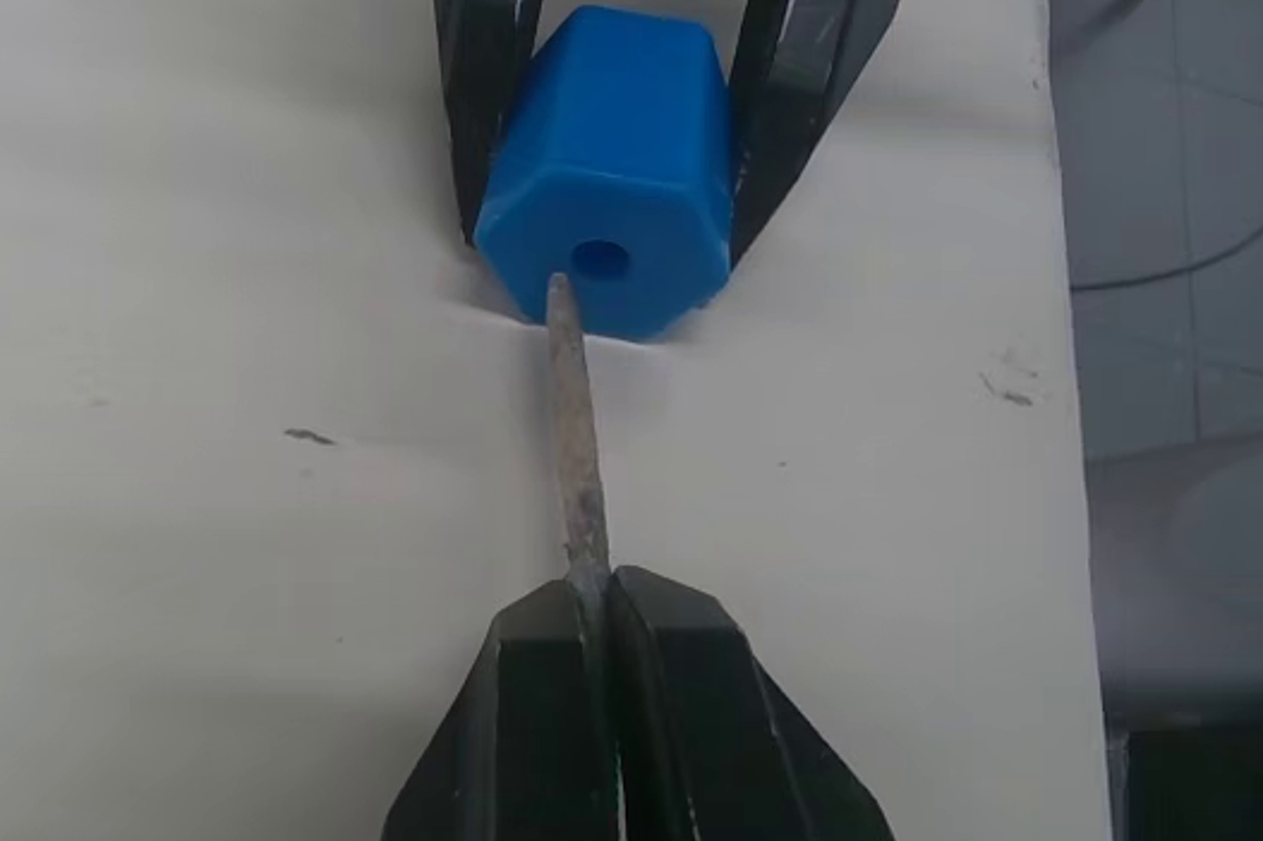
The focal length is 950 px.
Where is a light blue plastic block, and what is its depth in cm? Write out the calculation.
Location: (605, 190)
Opposite edges: (588, 328), (645, 15)
Span in the image = √((645 − 588)² + (328 − 15)²) = 318 px
Real span ≈ 3.9 cm
Depth = focal length × real span ÷ span in the image = 950 × 3.9 ÷ 318 = 11.7 cm
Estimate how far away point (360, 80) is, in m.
0.146
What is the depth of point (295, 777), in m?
0.103
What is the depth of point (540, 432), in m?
0.122
